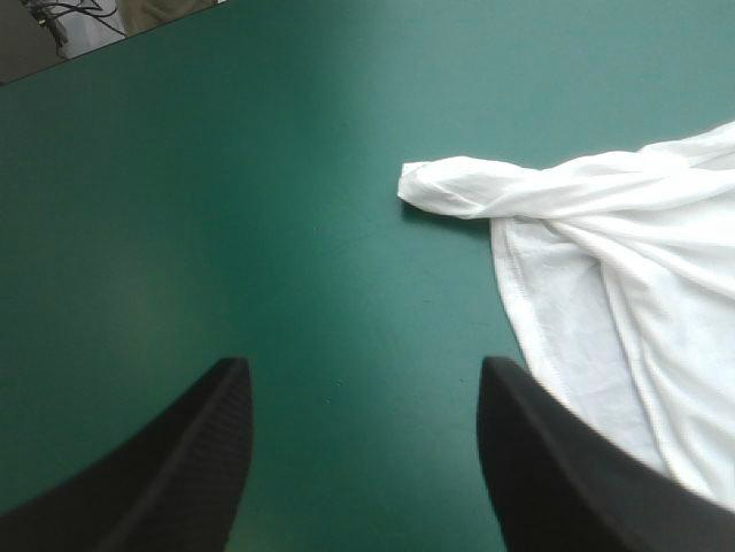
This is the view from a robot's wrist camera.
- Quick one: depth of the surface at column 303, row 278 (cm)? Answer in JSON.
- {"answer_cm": 45.8}
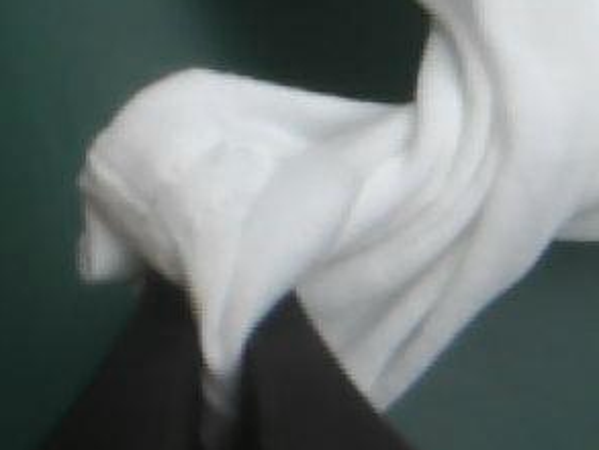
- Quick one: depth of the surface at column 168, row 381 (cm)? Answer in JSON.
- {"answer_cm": 9.1}
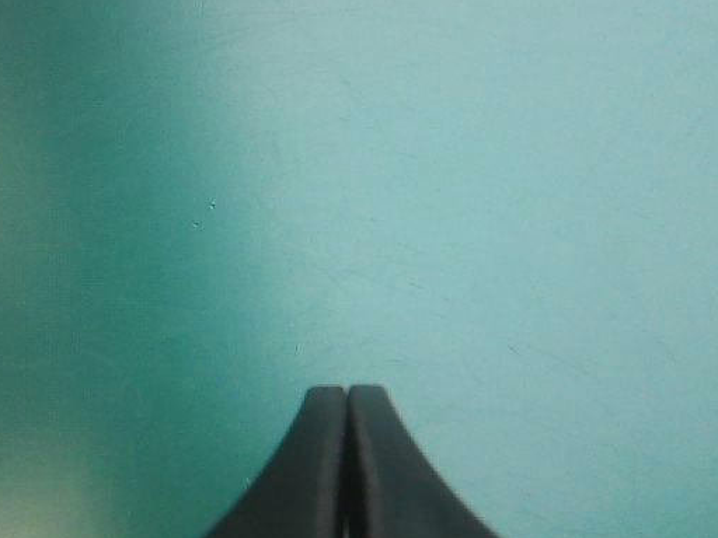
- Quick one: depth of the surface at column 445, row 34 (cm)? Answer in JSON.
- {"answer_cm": 41.3}
